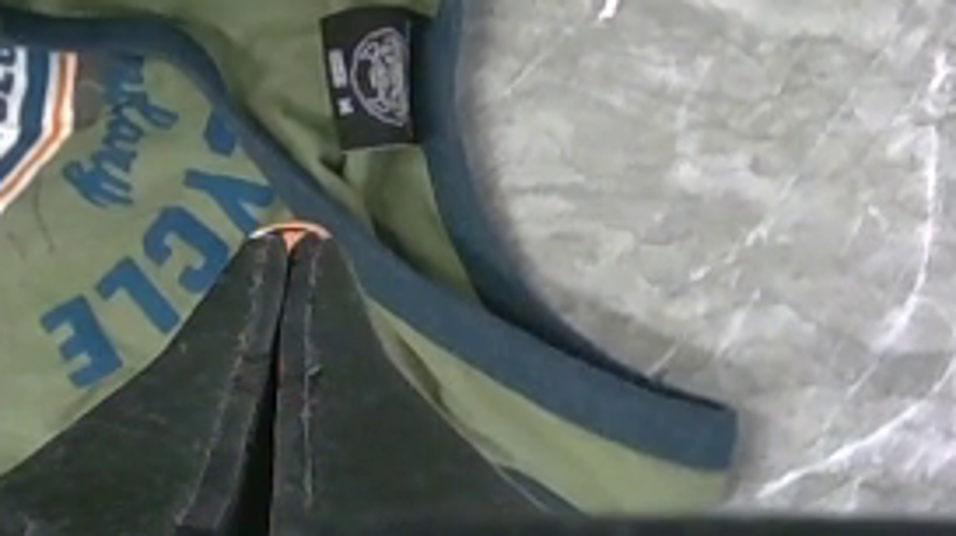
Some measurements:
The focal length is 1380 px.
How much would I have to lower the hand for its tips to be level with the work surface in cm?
25.5 centimetres
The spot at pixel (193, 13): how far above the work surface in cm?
1.9 centimetres
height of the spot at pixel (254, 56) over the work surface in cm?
1.7 centimetres
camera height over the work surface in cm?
39.9 centimetres
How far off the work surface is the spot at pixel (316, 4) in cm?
1.6 centimetres
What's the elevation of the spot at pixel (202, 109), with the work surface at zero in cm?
1.8 centimetres
